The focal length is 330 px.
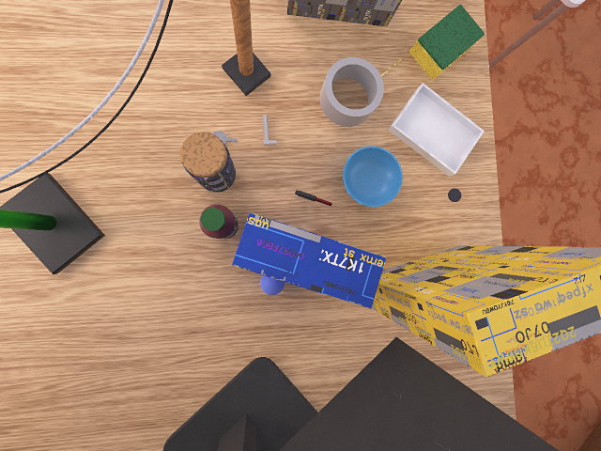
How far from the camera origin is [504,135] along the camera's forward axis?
62.22 inches

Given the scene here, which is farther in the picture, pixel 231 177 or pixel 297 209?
pixel 297 209

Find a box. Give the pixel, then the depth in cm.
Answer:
(309,260), 36.3 cm

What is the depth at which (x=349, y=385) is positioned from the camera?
0.44m

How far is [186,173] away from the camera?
554 millimetres

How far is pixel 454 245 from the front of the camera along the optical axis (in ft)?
1.97

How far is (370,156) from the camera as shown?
57.7cm

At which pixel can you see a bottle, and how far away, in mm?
(218,222), 428 mm

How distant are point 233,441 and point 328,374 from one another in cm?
17.6

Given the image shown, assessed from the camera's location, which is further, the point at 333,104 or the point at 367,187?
the point at 367,187

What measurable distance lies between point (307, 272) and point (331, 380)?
29.4 cm

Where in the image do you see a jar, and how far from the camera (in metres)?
[208, 162], 0.430 metres

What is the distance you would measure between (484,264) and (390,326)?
21.6cm

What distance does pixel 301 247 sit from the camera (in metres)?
0.36

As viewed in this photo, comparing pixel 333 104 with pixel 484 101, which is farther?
pixel 484 101

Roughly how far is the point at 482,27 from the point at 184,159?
60.5cm

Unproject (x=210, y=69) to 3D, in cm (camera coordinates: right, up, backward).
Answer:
(-15.3, 26.6, -56.8)

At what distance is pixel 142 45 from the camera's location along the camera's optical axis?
34.8 centimetres

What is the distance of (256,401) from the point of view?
53.7cm

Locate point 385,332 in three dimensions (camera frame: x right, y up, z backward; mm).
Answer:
(147, -185, -577)
